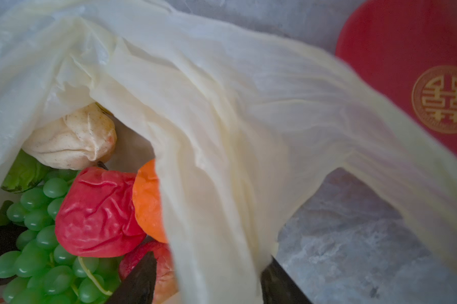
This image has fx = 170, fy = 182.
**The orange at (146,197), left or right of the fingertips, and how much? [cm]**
left by 4.2

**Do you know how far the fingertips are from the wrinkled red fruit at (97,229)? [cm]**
8.0

